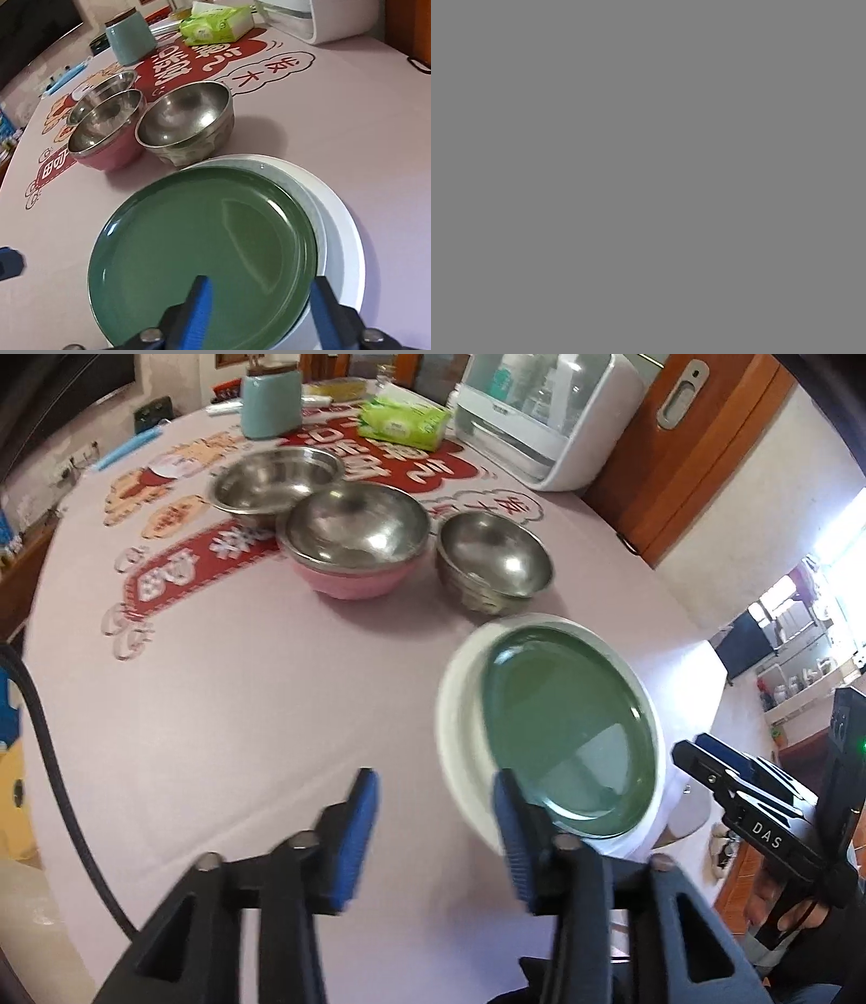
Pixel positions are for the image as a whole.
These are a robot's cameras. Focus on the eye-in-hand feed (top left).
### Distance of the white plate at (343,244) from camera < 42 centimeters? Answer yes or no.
Yes.

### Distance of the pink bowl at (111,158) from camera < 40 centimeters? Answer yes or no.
Yes.

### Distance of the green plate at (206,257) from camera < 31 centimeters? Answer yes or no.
Yes.

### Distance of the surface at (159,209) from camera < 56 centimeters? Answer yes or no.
Yes.

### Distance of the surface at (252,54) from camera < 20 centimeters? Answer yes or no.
No.

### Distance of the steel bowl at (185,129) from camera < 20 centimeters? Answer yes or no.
No.

